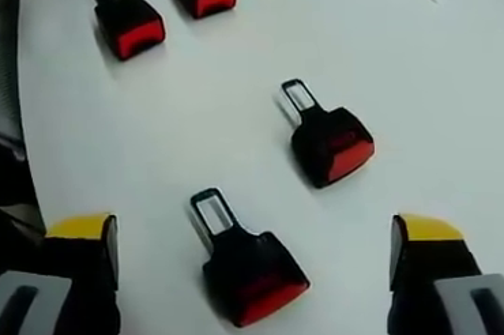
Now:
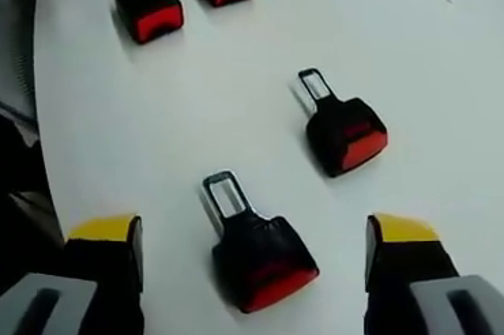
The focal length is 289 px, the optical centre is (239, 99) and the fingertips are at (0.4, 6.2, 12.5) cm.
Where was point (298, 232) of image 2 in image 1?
[287, 246]
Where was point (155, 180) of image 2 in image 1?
[142, 196]
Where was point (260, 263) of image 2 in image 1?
[251, 278]
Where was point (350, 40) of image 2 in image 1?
[333, 45]
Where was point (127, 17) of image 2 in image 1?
[108, 33]
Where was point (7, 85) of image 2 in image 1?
out of view
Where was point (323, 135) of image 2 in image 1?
[309, 146]
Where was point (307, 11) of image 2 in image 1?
[289, 18]
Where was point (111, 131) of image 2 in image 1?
[96, 148]
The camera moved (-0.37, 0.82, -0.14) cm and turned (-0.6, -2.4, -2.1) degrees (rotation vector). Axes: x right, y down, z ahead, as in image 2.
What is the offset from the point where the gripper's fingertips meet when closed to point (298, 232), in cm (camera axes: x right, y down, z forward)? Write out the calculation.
In image 1: (287, 246)
Lens distortion: too large to triangulate
Depth by eye ≈ 17.7 cm
Right of the camera ≈ 4.0 cm
Down from the camera ≈ 9.0 cm
From the fingertips = (right, down, depth) − fingertips = (4.0, 9.0, 17.7) − (0.4, 6.2, 12.5) = (3.6, 2.8, 5.2) cm
Would the fingertips close on that exact spot? no
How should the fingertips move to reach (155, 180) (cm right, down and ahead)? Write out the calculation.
In image 1: (142, 196)
Lens distortion: too large to triangulate
Depth by eye ≈ 18.7 cm
Right of the camera ≈ -5.8 cm
Down from the camera ≈ 5.6 cm
From the fingertips = (right, down, depth) − fingertips = (-5.8, 5.6, 18.7) − (0.4, 6.2, 12.5) = (-6.2, -0.6, 6.2) cm
Would the fingertips close on that exact spot? no
